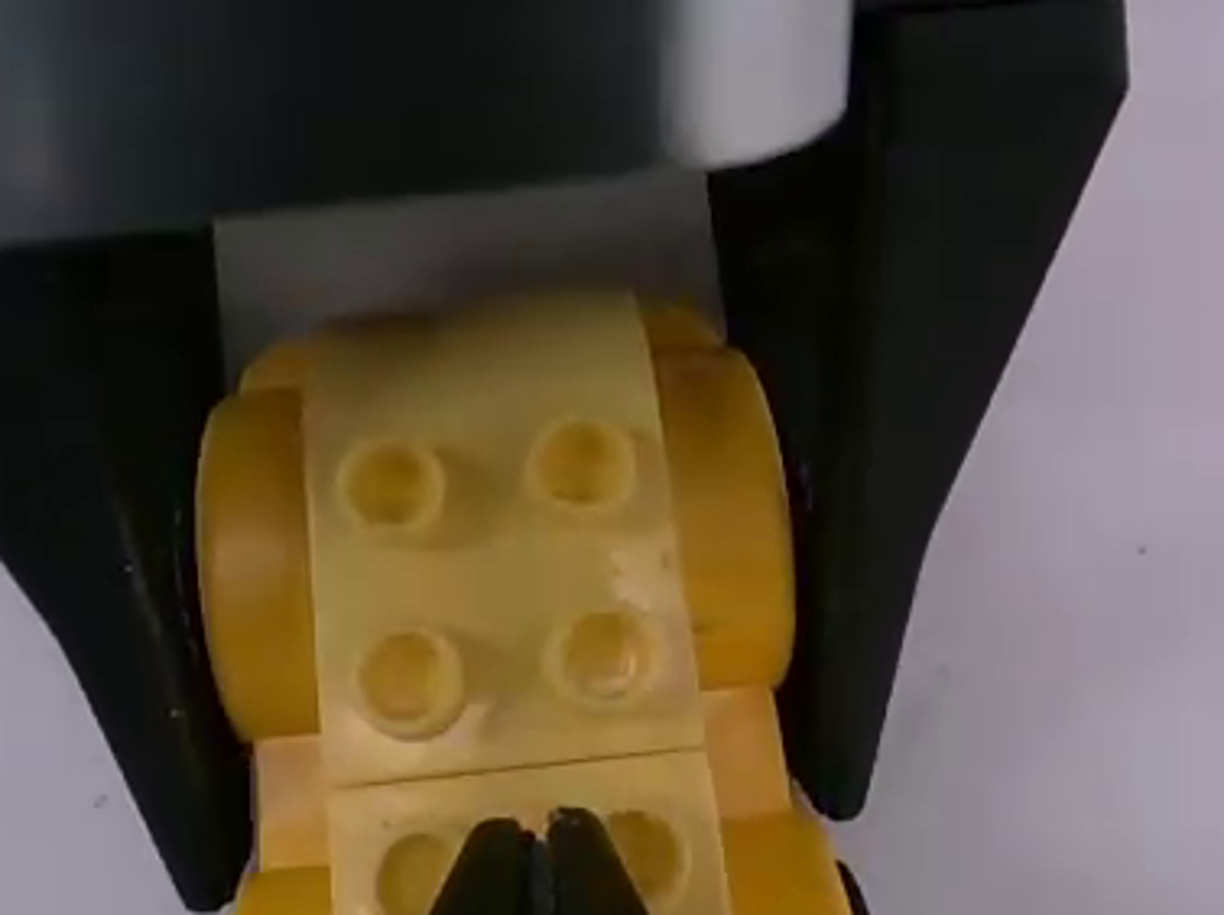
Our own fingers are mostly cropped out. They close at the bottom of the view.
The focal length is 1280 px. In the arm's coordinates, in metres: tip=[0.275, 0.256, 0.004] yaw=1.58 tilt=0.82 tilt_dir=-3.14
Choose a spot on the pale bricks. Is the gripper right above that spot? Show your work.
Pale bricks: pixel (495, 598)
Where the gripper would land: (536, 893)
Error right in the image ≈ -0.003 m
Error up in the image ≈ 0.022 m
Image right, in the arm's axes = (cos(yaw), sin(yaw)) = (cos(1.58), sin(1.58)) = (-0.009, 1.000)
Image up, in the arm's axes = (-sin(yaw), cos(yaw)) = (-1.000, -0.009)
Move = error right × image right + error up × image up = -0.003 × (-0.009, 1.000) + 0.022 × (-1.000, -0.009) = (-0.022, -0.003) m
Goal = tip + move = (0.275, 0.256) + (-0.022, -0.003) = (0.253, 0.253) m
Distance to move = √((-0.022)² + (-0.003)²) = 0.022 m
Lined up (within 0.02 m)? 0.022 ≥ 0.02, so no
